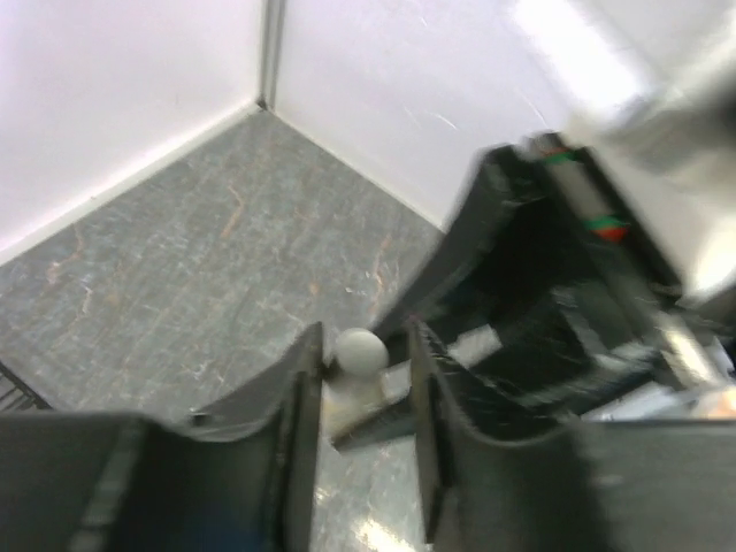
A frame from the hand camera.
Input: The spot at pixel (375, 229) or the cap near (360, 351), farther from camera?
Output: That would be the spot at pixel (375, 229).
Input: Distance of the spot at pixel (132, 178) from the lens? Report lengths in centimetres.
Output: Approximately 73.3 cm.
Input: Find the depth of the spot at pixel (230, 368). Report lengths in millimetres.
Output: It's 612 mm away.
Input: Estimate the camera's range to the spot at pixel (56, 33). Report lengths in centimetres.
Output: I'd say 52.1 cm.
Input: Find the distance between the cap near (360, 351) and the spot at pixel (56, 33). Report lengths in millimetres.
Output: Straight line: 614 mm.
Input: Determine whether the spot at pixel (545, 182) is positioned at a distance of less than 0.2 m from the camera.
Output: yes
